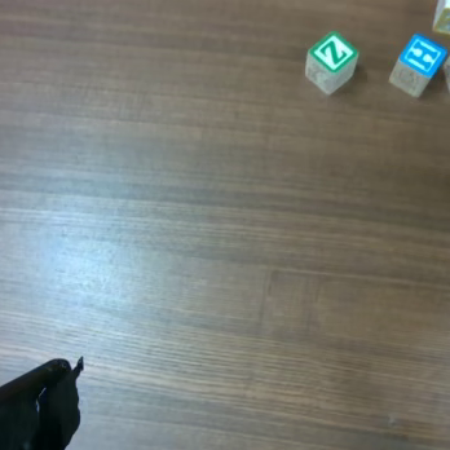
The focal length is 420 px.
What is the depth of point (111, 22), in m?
0.375
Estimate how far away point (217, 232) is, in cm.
32.8
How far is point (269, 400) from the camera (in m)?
0.298
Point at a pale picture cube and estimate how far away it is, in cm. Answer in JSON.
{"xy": [331, 56], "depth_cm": 33.5}
